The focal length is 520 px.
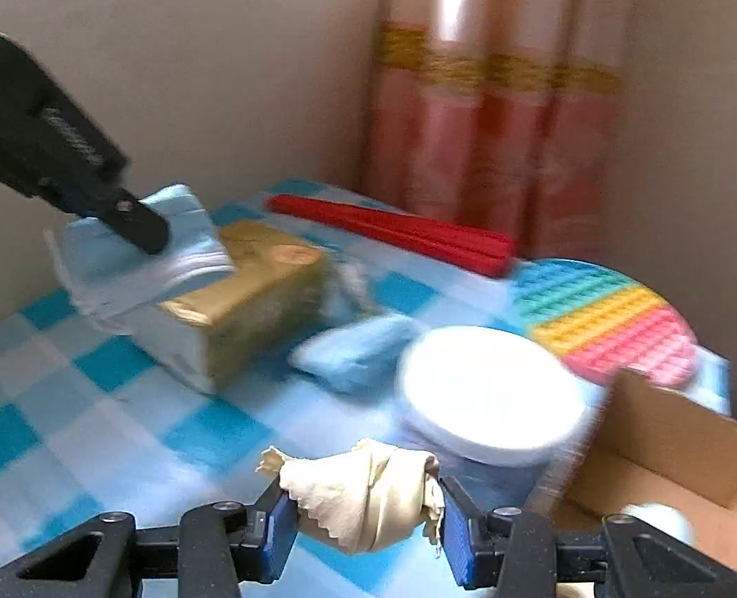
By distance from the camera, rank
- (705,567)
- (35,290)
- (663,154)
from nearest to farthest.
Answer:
(705,567), (35,290), (663,154)

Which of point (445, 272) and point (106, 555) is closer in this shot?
point (106, 555)

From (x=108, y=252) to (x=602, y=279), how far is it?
0.49m

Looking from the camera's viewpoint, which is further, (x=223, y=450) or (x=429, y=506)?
(x=223, y=450)

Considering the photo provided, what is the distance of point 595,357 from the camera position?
41.3cm

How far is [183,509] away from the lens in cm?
26.2

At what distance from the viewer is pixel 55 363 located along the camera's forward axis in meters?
0.34

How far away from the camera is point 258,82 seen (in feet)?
1.80

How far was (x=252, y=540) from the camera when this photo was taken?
9.1 centimetres

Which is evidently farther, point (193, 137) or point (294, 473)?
point (193, 137)

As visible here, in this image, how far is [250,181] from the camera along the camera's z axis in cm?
61.1

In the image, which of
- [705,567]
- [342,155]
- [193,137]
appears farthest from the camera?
[342,155]

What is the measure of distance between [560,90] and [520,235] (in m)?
0.25

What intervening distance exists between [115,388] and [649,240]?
111.8 centimetres

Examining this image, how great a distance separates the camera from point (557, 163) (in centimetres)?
82.3

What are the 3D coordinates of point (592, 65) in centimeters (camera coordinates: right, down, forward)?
(40.0, -43.9, 81.7)

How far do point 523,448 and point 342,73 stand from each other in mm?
583

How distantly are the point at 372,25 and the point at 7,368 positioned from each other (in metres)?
0.62

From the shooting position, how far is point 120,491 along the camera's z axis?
0.26 meters

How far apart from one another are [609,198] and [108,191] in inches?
44.62

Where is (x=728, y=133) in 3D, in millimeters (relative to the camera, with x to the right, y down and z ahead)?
(749, -377, 863)

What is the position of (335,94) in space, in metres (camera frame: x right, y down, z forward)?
(-0.044, -0.281, 0.674)

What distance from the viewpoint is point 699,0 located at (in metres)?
0.78
